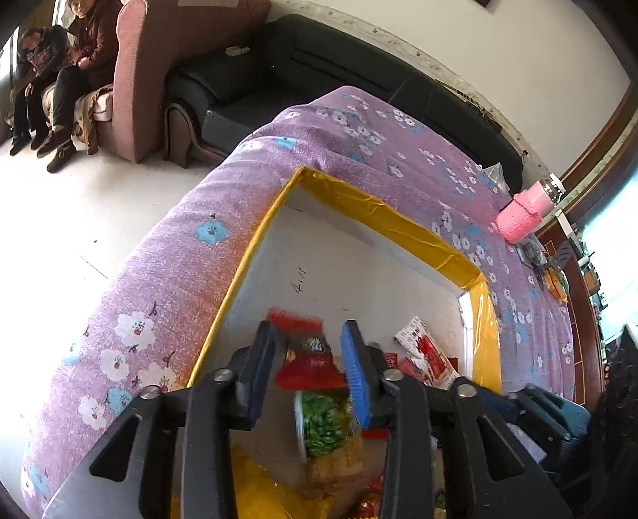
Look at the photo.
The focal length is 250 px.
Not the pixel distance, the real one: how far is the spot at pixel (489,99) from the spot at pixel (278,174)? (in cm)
About 172.6 cm.
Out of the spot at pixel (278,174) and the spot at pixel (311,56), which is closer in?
The spot at pixel (278,174).
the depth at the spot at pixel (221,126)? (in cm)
About 88.0 cm.
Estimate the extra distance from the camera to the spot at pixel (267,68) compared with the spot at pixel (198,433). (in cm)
About 103.1 cm.
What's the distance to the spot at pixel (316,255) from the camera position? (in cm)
About 18.9 cm.
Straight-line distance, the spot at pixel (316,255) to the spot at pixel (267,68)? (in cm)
About 142.3 cm.
